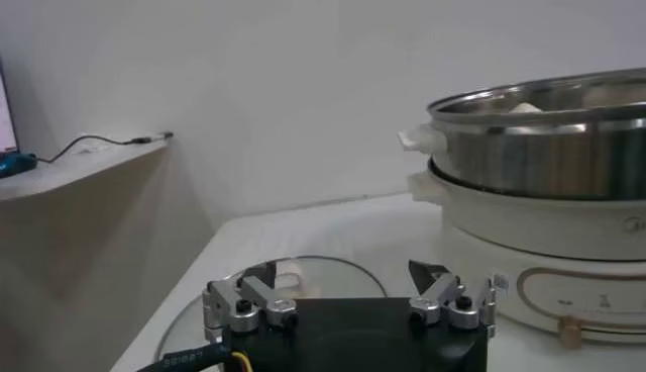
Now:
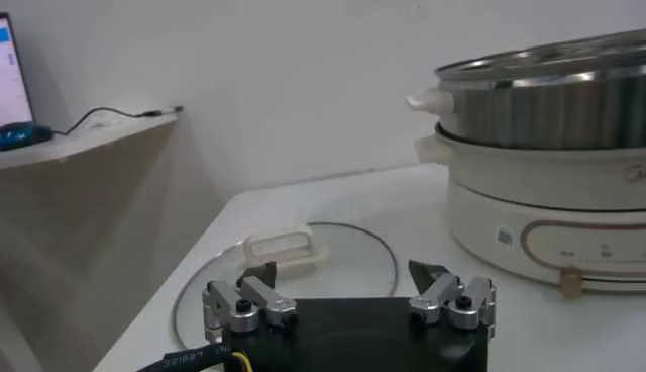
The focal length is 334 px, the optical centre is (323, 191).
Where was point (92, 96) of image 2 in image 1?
[80, 122]
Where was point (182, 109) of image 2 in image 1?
[172, 135]
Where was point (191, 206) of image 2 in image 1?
[180, 233]
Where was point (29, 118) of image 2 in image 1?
[13, 144]
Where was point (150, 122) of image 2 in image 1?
[139, 150]
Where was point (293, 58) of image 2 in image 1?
[284, 86]
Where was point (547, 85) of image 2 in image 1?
[539, 134]
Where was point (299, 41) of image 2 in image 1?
[291, 70]
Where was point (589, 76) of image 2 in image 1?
[582, 128]
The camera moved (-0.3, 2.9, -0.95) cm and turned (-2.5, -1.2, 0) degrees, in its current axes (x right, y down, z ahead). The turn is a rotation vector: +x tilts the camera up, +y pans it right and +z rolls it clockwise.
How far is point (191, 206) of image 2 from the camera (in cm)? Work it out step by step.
Same point in image 1: (180, 233)
Lens distortion: small
Corrected for the turn = (180, 233) rotated by (2.5, 1.2, 0) degrees = (189, 218)
Shift in y = 218 - 206 = 12 px
Pixels from centre = 218 - 191 = 27 px
Depth = (focal length * move down - pixels from centre * move ahead) / shift = (334 * 2.9 - 27 * (-0.95)) / 12 = (968.6 - (-25.65)) / 12 = 994.25 / 12 = 82.9 cm
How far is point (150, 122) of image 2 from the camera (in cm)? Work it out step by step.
Same point in image 1: (139, 150)
Lens distortion: small
Corrected for the turn = (139, 150) rotated by (2.5, 1.2, 0) degrees = (147, 136)
Shift in y = 136 - 122 = 14 px
Pixels from centre = 136 - 191 = -55 px
Depth = (focal length * move down - pixels from centre * move ahead) / shift = (334 * 2.9 - (-55) * (-0.95)) / 14 = (968.6 - 52.25) / 14 = 916.35 / 14 = 65.5 cm
